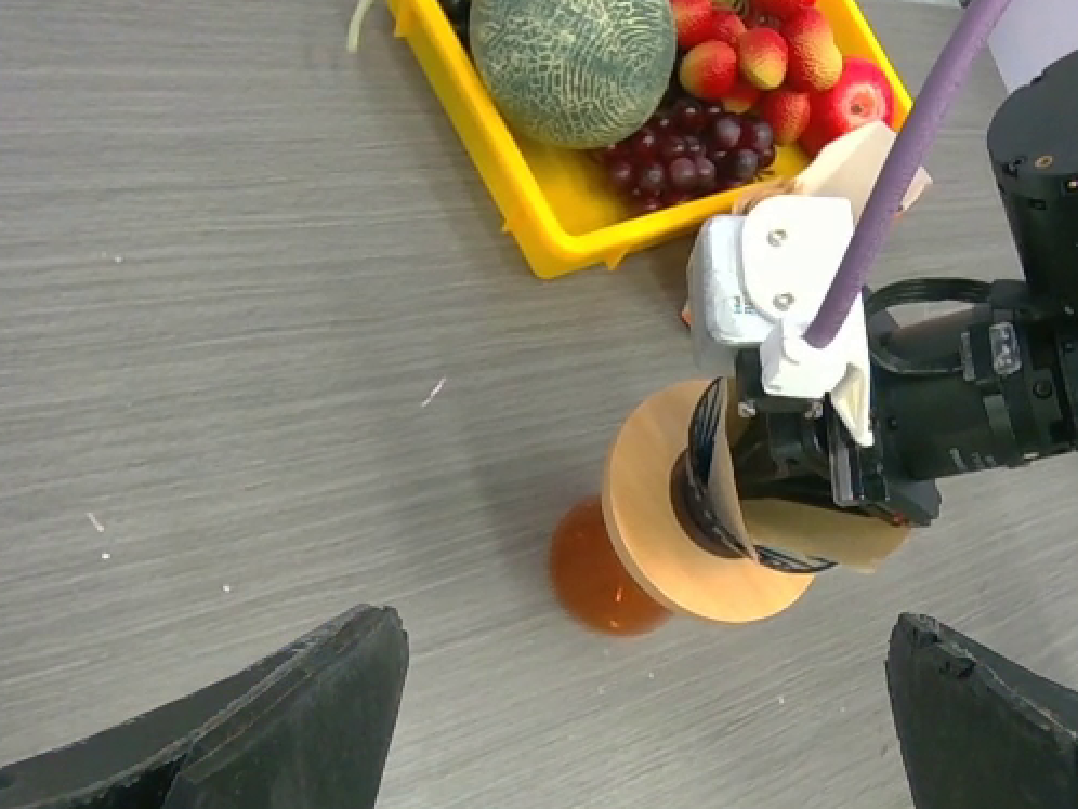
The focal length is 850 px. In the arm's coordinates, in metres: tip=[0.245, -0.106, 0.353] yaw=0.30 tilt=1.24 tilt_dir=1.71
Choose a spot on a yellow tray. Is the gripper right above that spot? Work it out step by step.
Yellow tray: pixel (596, 236)
Going straight down, the gripper lands at: (371, 744)
Gap right in the image ≈ 0.092 m
Gap up in the image ≈ 0.293 m
Image right, in the arm's axes = (cos(yaw), sin(yaw)) = (cos(0.30), sin(0.30)) = (0.955, 0.296)
Image up, in the arm's axes = (-sin(yaw), cos(yaw)) = (-0.296, 0.955)
Move = gap right × image right + gap up × image up = 0.092 × (0.955, 0.296) + 0.293 × (-0.296, 0.955) = (0.001, 0.307) m
Target = tip + move = (0.245, -0.106) + (0.001, 0.307) = (0.246, 0.201) m
Length of the move = √(0.001² + 0.307²) = 0.307 m
Lined up (within 0.02 m)? 0.307 ≥ 0.02, so no
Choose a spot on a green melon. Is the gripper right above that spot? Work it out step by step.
Green melon: pixel (576, 68)
Going straight down, the gripper lands at: (371, 744)
Gap right in the image ≈ 0.054 m
Gap up in the image ≈ 0.352 m
Image right, in the arm's axes = (cos(yaw), sin(yaw)) = (cos(0.30), sin(0.30)) = (0.955, 0.296)
Image up, in the arm's axes = (-sin(yaw), cos(yaw)) = (-0.296, 0.955)
Move = gap right × image right + gap up × image up = 0.054 × (0.955, 0.296) + 0.352 × (-0.296, 0.955) = (-0.053, 0.352) m
Target = tip + move = (0.245, -0.106) + (-0.053, 0.352) = (0.192, 0.246) m
Length of the move = √((-0.053)² + 0.352²) = 0.356 m
Lined up (within 0.02 m)? 0.356 ≥ 0.02, so no
